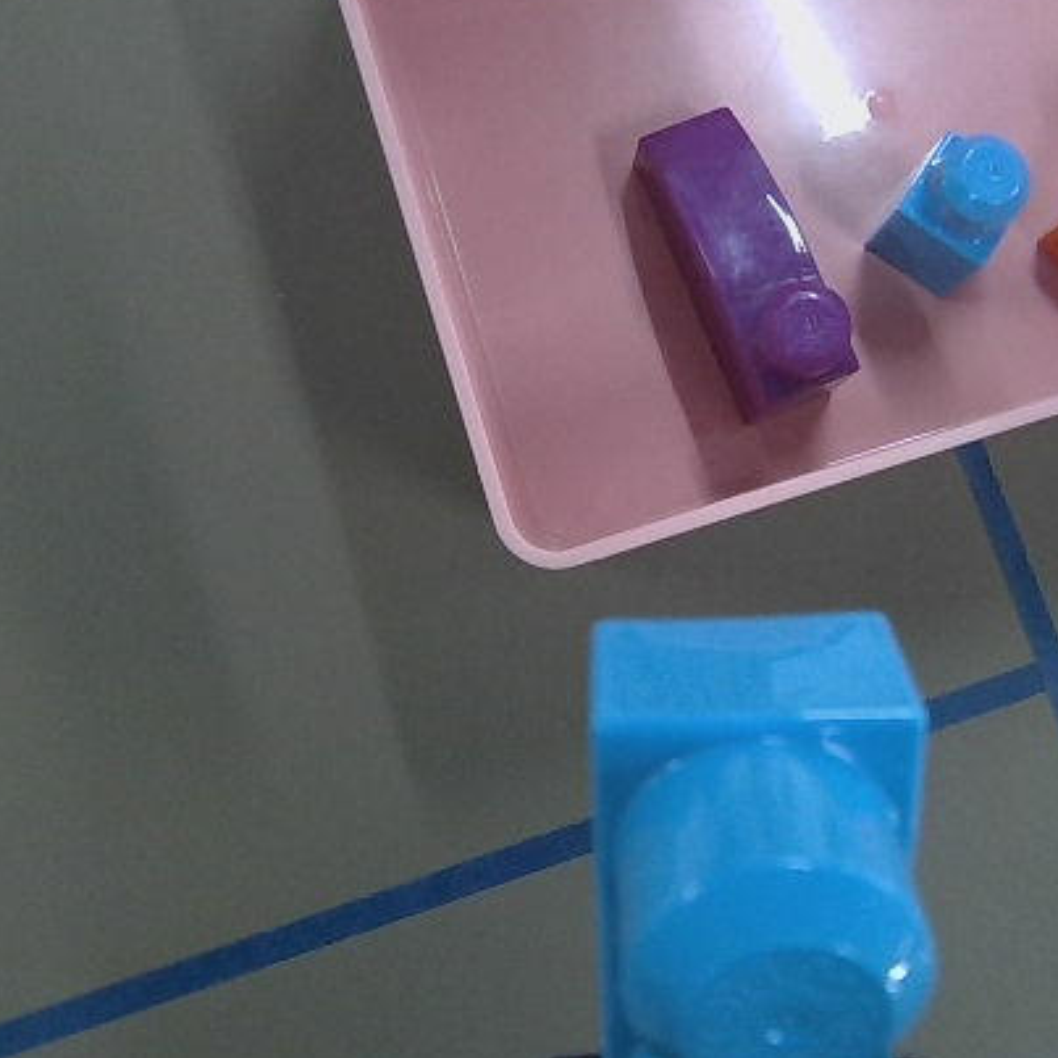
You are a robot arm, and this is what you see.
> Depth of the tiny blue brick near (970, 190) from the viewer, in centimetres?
34.9 centimetres
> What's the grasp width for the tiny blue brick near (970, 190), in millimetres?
30 millimetres
